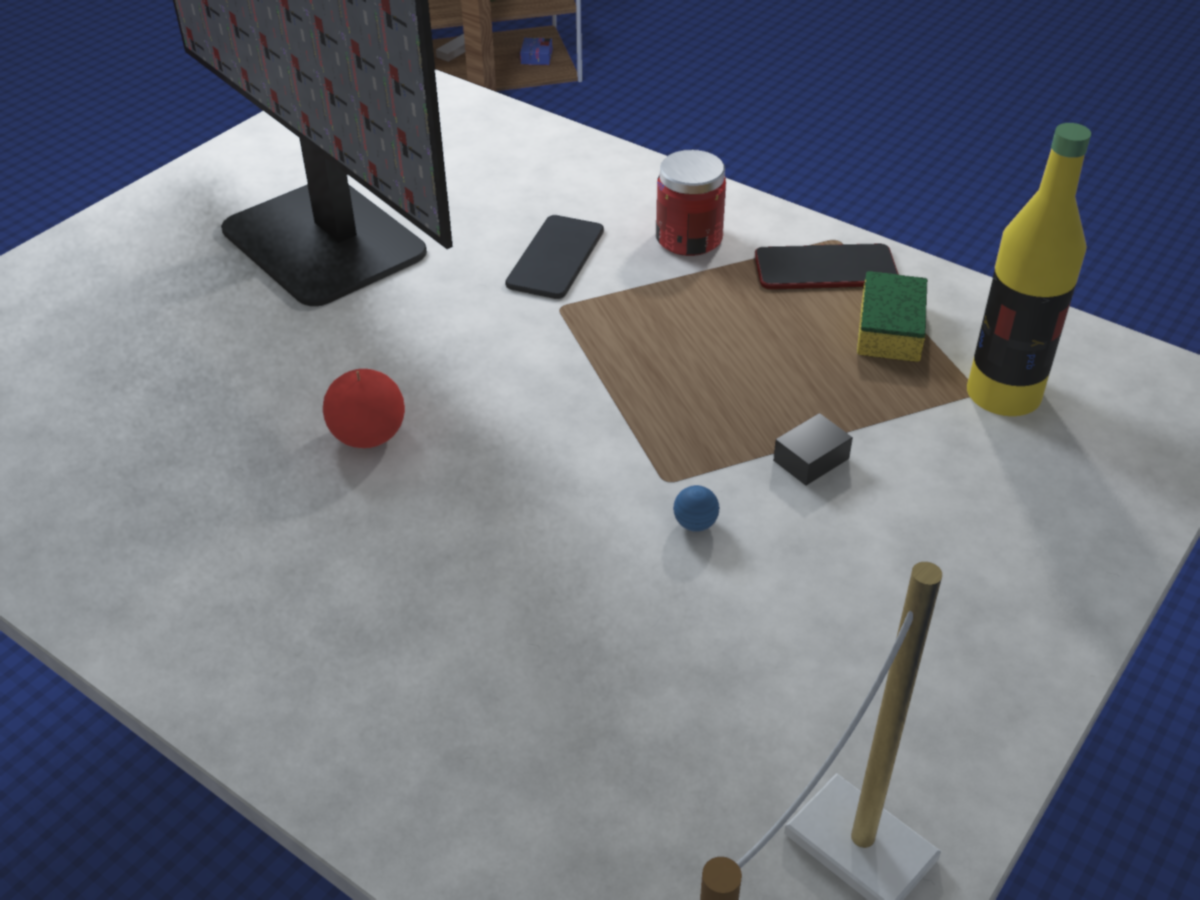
1. What's the distance to the sponge near 893,316 from the camera position?
A: 0.4 m
B: 0.8 m
C: 1.4 m
C
2. What's the distance to the block near 812,449 from the camera position?
A: 0.6 m
B: 2.7 m
C: 1.3 m
C
3. What's the distance to pixel 1037,769 from the camera position?
A: 0.1 m
B: 0.5 m
C: 1.0 m
D: 0.2 m
C
4. What's the distance to the monitor near 340,120 from the camera position?
A: 0.2 m
B: 0.7 m
C: 0.4 m
D: 1.4 m
D
